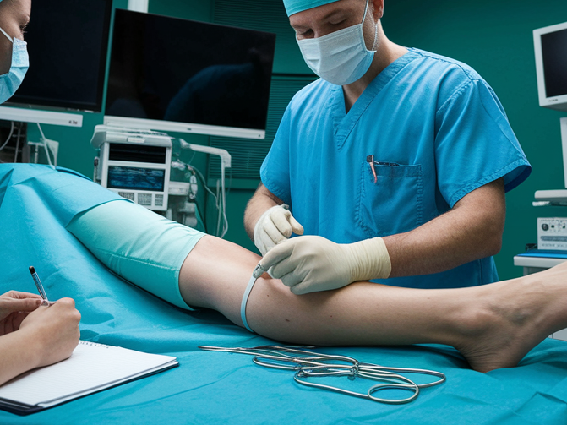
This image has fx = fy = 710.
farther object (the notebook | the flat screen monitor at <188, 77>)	the flat screen monitor
